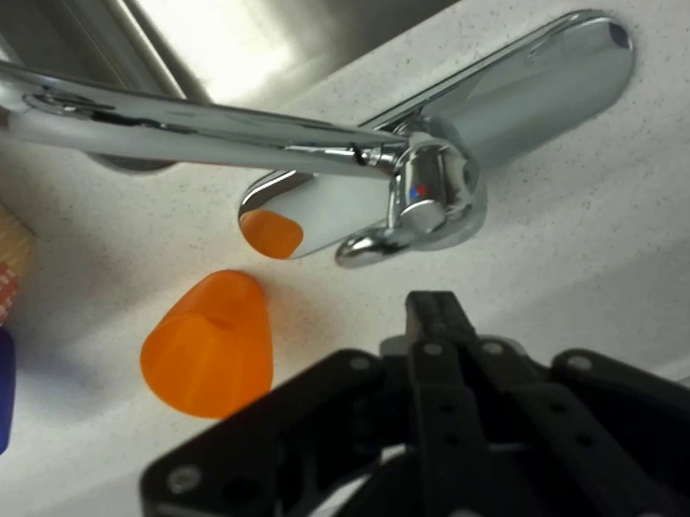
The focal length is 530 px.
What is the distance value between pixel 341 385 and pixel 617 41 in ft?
0.930

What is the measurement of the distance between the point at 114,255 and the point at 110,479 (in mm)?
228

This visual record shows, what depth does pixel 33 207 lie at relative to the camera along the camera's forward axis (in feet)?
1.134

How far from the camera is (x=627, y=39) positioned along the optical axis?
11.77 inches

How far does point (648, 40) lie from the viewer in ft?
0.997

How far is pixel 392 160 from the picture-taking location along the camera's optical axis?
0.912 feet

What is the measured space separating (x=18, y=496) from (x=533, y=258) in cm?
49.1

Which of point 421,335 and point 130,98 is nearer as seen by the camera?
point 421,335

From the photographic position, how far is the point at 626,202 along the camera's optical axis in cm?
34.8

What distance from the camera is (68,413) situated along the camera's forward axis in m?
0.427

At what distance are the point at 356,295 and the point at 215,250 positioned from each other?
10.3cm

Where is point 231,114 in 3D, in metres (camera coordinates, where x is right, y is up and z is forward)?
(-0.047, 0.060, 0.217)

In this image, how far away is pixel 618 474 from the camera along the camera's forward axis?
3.12 inches

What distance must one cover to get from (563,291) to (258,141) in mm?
254

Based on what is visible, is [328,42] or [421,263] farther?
[421,263]

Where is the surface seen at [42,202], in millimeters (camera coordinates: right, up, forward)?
(-200, 37, 344)

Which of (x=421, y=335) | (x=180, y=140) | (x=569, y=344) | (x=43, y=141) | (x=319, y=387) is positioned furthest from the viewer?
(x=569, y=344)

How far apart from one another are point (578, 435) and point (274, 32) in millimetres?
280

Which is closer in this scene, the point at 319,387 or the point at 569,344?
the point at 319,387

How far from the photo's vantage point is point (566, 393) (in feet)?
0.339

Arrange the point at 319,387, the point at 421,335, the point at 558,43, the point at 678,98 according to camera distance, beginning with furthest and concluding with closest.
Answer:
the point at 678,98 > the point at 558,43 > the point at 421,335 > the point at 319,387

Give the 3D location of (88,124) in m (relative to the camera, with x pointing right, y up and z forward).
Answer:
(-0.094, 0.049, 0.191)

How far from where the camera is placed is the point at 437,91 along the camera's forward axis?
0.304 m
